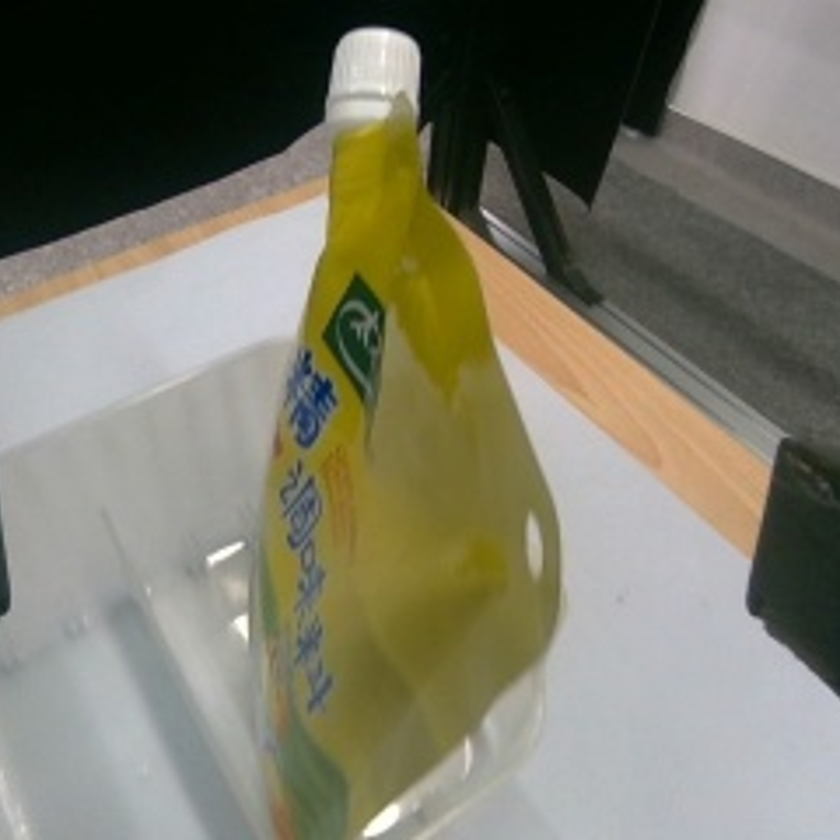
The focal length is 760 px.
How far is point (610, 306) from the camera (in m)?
1.321
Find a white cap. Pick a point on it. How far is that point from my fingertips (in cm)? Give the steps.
Where the fingertips would meet: pixel (370, 463), depth ≈ 11.2 cm
White cap: pixel (376, 61), depth ≈ 15.9 cm
Forward = object depth − fingertip depth = 15.9 − 11.2 = 4.7 cm
Right of the fingertips ≈ 0.5 cm
Down from the fingertips ≈ -8.2 cm
Distance = √(forward² + right² + down²) = √(4.7² + 0.5² + (-8.2)²) = 9.5 cm
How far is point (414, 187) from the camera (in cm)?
13.1
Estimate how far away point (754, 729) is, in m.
0.258
